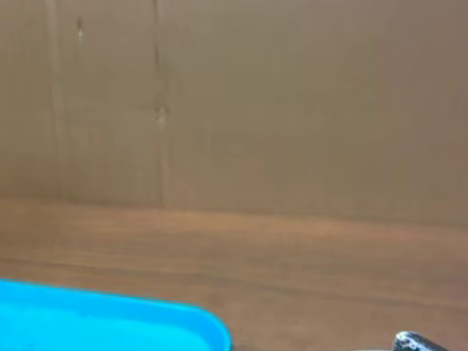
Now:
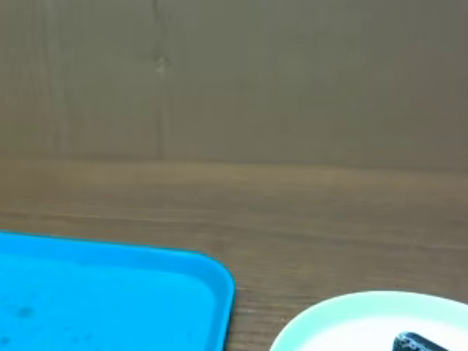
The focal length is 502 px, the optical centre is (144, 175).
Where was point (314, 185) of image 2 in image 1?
[310, 237]
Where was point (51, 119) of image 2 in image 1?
[53, 165]
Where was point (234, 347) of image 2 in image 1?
out of view
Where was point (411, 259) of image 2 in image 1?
[404, 316]
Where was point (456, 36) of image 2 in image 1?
[445, 96]
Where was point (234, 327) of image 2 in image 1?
out of view
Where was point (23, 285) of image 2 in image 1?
[23, 335]
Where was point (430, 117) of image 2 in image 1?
[421, 173]
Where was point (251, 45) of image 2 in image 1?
[249, 100]
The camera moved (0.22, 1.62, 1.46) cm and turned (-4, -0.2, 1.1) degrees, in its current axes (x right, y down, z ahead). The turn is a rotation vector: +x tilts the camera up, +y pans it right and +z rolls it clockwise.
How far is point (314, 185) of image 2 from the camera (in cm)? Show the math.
Same point in image 1: (310, 237)
Lens distortion: small
Without the rotation = (310, 237) rotated by (4, 0.2, -1.1) degrees = (312, 199)
Parallax in y = 199 - 185 = 14 px
Pixels from centre = 199 - 175 = 24 px
Depth = (focal length · move down - pixels from centre · move ahead) / parallax = (502 · 1.62 - 24 · 1.46) / 14 = (813.24 - 35.04) / 14 = 778.2 / 14 = 55.6 cm
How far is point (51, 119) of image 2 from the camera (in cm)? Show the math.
Same point in image 1: (53, 165)
Lens distortion: small
Without the rotation = (53, 165) rotated by (4, 0.2, -1.1) degrees = (54, 132)
Parallax in y = 132 - 119 = 13 px
Pixels from centre = 132 - 175 = -43 px
Depth = (focal length · move down - pixels from centre · move ahead) / parallax = (502 · 1.62 - (-43) · 1.46) / 13 = (813.24 - (-62.78)) / 13 = 876.02 / 13 = 67.4 cm
